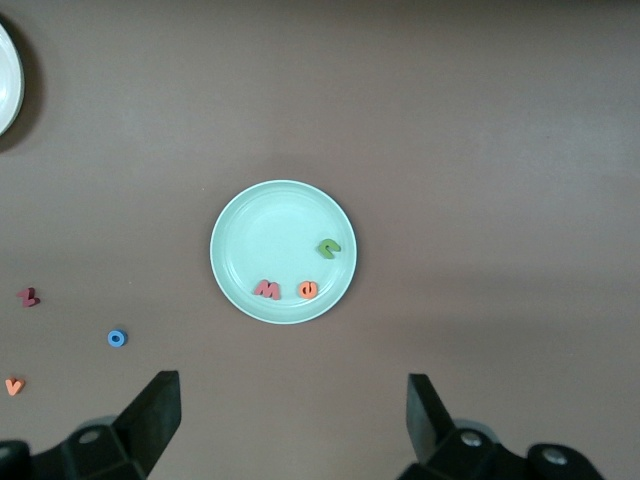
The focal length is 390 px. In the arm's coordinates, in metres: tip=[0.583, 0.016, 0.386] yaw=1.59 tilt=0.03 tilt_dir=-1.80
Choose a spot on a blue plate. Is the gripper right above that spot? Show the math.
Blue plate: pixel (270, 230)
Spot straight below the gripper: (319, 254)
Offset right in the image ≈ -0.067 m
Offset up in the image ≈ 0.033 m
Image right, in the arm's axes = (cos(yaw), sin(yaw)) = (cos(1.59), sin(1.59)) = (-0.019, 1.000)
Image up, in the arm's axes = (-sin(yaw), cos(yaw)) = (-1.000, -0.019)
Move = offset right × image right + offset up × image up = -0.067 × (-0.019, 1.000) + 0.033 × (-1.000, -0.019) = (-0.032, -0.068) m
Goal = tip + move = (0.583, 0.016) + (-0.032, -0.068) = (0.551, -0.052) m
Length of the move = √((-0.032)² + (-0.068)²) = 0.075 m
Lined up (within 0.02 m)? 0.075 ≥ 0.02, so no
